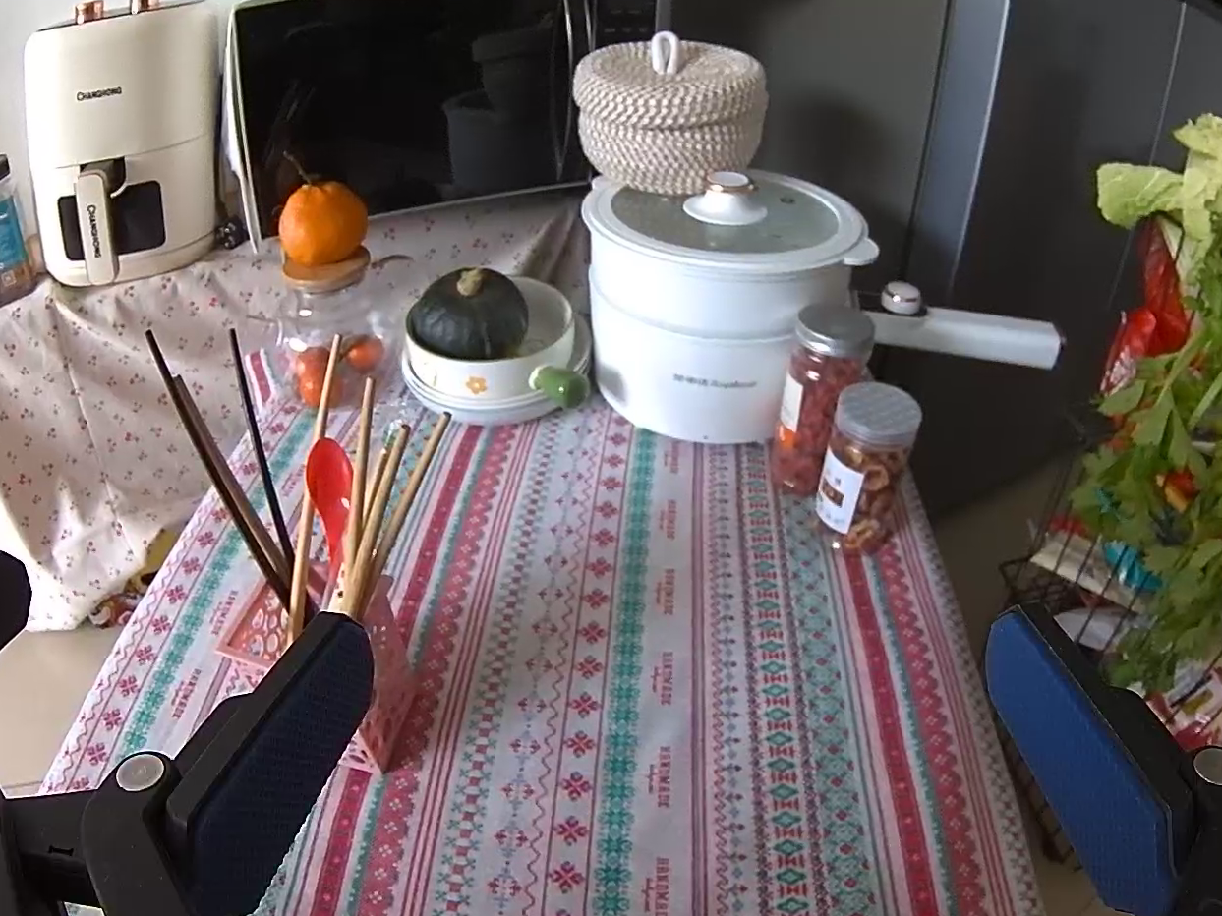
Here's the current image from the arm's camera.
Q: With the camera turning rightward, would whatever is at the centre of the current view leave the shot earlier or later than the red spoon at (329, 475)?
A: Later
Q: If a gradient fades the image to black at its top edge, which of the red spoon at (329, 475) or the squash at (472, 314) would be dimmed more?
A: The squash
Q: A case fits the white pot at (701, 288) snugly. Would there be room to spare if the squash at (472, 314) were put in it instead?
A: Yes
